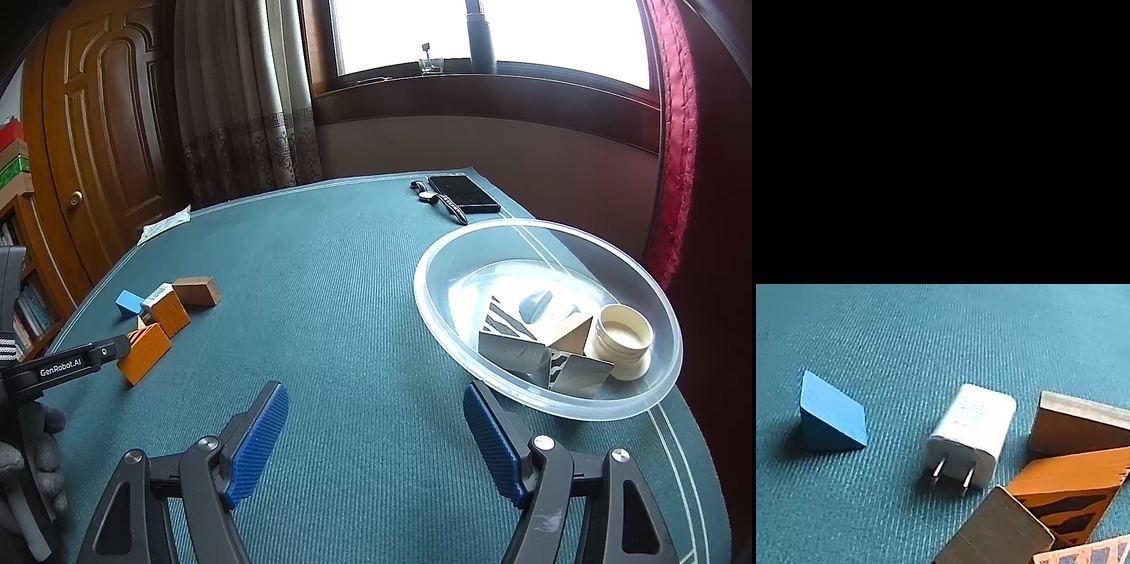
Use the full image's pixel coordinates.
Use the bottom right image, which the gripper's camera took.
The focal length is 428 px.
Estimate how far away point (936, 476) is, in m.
0.17
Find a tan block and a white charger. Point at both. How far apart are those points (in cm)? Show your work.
Tan block: pixel (994, 549), depth ≈ 14.7 cm
White charger: pixel (974, 434), depth ≈ 17.7 cm
Gap across the image ≈ 4.3 cm
Depth gap = 17.7 - 14.7 = 3.0 cm
Straight-line distance = √(gap across the image² + depth gap²) = √(4.3² + 3.0²) = 5.2 cm
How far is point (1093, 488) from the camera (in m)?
0.14
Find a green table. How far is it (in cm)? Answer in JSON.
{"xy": [872, 333], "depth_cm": 26.5}
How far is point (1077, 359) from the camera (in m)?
0.27
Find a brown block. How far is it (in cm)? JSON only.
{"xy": [1091, 427], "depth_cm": 18.5}
